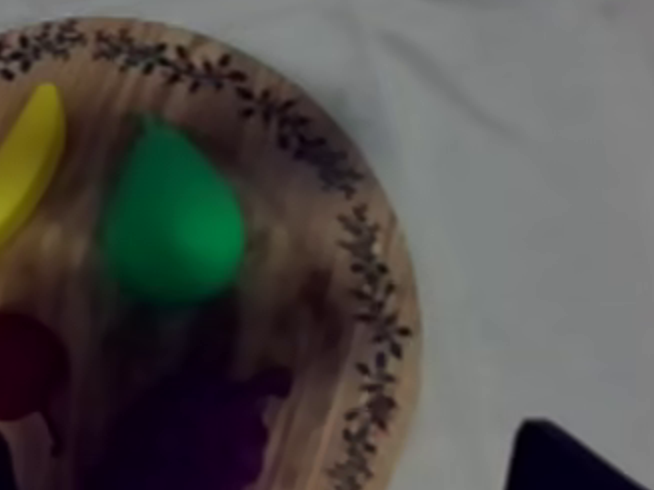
### From the camera's point of view, is the round wooden board near 377,299 more than 85 centimetres away?
[A] Yes [B] No
B

### Could you check which is nearer to the camera, the spot at 583,267 or the small red fruit near 15,363?
[A] the small red fruit near 15,363 [B] the spot at 583,267
A

### Which object lies further away from the lens, the spot at 273,209 or the green pear near 169,219?
[A] the spot at 273,209 [B] the green pear near 169,219
A

### In this picture, how far from the camera is the spot at 99,231?
[A] 35.4 centimetres [B] 16.2 centimetres
A

